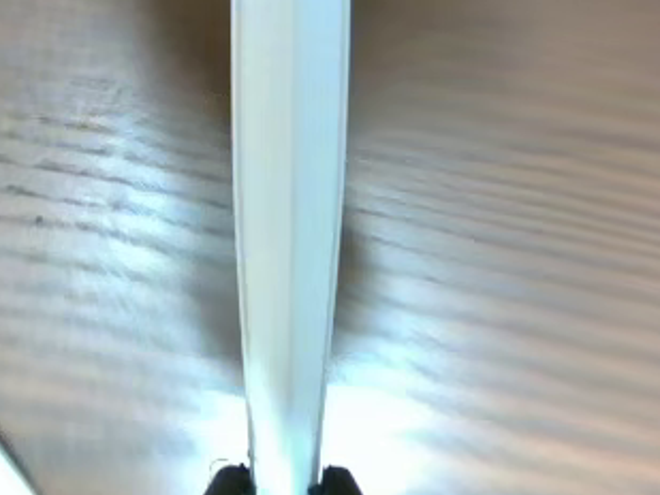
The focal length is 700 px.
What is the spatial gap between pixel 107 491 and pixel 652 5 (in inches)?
6.30

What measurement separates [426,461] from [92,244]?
95 millimetres

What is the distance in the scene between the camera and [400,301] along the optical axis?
15.2cm

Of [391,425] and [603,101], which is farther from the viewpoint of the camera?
[391,425]

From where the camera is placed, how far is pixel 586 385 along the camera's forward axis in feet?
0.540

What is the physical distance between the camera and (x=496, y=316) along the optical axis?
0.156 m

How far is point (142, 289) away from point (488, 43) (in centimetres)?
8.5

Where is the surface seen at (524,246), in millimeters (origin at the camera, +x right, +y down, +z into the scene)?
(40, 0, 149)

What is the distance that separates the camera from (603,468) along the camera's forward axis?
0.576 feet

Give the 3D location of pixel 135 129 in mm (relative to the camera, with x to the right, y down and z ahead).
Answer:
(-38, -23, 132)

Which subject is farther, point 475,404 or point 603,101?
point 475,404

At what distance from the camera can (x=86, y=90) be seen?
129mm

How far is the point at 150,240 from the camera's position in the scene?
14.2 centimetres

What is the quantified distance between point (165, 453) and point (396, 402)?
5.7 cm

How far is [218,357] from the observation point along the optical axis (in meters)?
0.154

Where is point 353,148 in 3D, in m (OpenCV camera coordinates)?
(0.004, -0.019, 0.137)

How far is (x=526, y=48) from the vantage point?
132mm

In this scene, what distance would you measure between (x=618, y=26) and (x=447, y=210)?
4.6 cm

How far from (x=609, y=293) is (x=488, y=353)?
0.029 m

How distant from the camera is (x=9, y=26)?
0.123m
